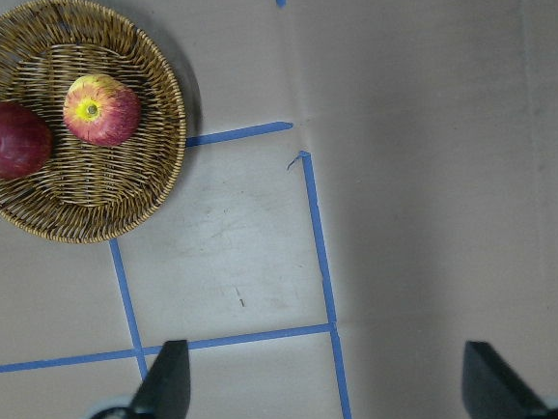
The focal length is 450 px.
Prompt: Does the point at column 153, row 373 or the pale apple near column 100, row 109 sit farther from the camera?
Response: The pale apple near column 100, row 109.

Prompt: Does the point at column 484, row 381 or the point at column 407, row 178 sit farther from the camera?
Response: The point at column 407, row 178.

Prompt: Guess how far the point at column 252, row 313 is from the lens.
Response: 531 mm.

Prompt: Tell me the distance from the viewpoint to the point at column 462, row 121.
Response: 471 mm.

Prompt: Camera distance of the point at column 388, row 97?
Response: 473 mm.

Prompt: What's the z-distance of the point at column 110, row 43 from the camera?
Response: 478 mm.

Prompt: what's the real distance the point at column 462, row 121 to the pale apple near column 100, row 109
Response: 366 mm.

